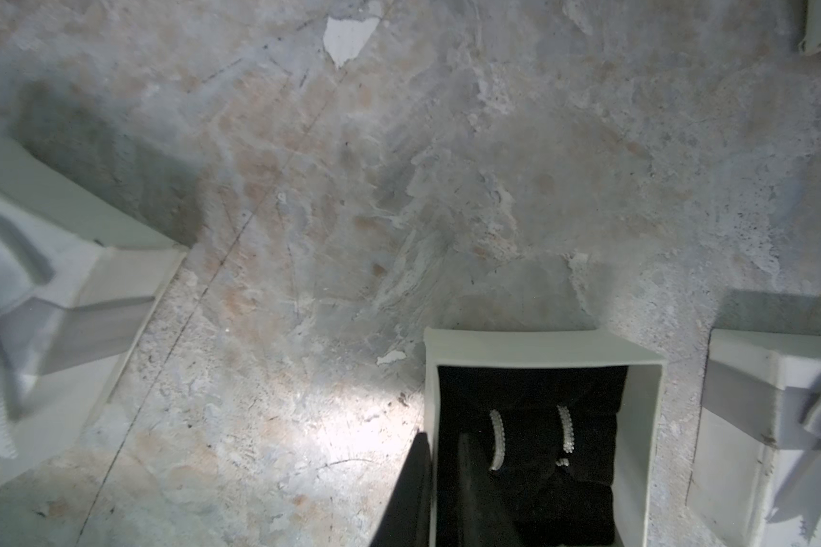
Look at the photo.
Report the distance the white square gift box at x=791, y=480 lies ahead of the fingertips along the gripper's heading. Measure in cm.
1.0 cm
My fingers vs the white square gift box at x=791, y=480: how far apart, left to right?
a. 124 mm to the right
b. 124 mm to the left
a.
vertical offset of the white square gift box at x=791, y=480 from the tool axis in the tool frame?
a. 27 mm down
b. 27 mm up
a.
